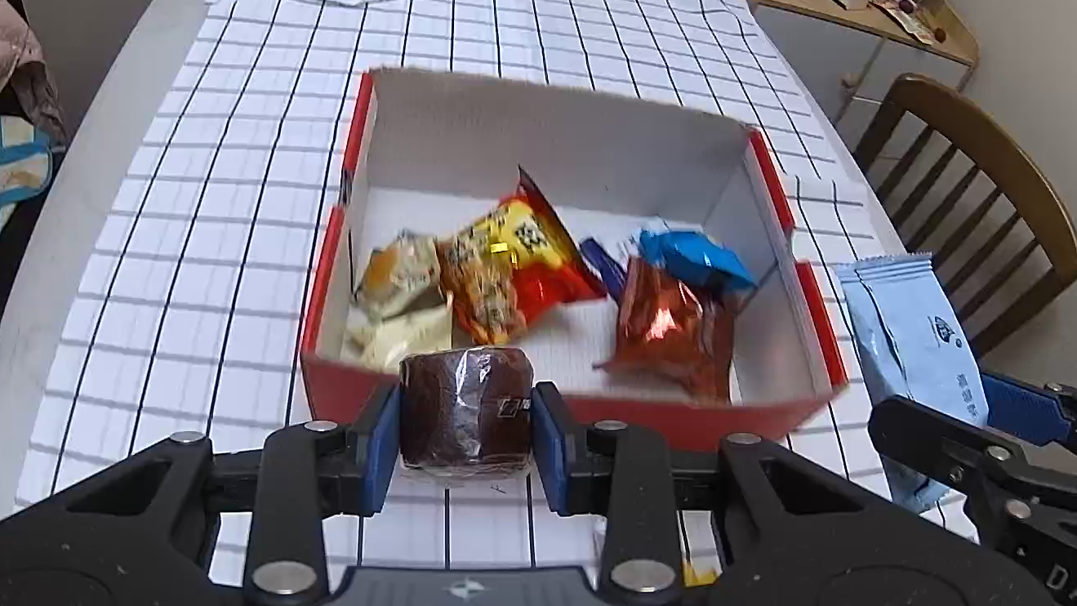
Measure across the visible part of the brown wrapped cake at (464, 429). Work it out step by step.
Physical span ≈ 3.1 cm
Edge pixels: (463, 477), (467, 348)
Span in pixels = √((467 − 463)² + (477 − 348)²) = 129 px
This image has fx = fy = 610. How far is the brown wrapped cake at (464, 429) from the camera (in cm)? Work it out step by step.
Distance from the camera = focal length × physical span ÷ span in pixels = 610 × 3.1 ÷ 129 = 14.7 cm
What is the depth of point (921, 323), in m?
0.165
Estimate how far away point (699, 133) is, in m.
0.412
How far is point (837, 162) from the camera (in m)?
0.572
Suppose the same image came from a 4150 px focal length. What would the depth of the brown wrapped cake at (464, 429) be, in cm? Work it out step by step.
Distance from the camera = focal length × physical span ÷ span in pixels = 4150 × 3.1 ÷ 129 = 99.7 cm
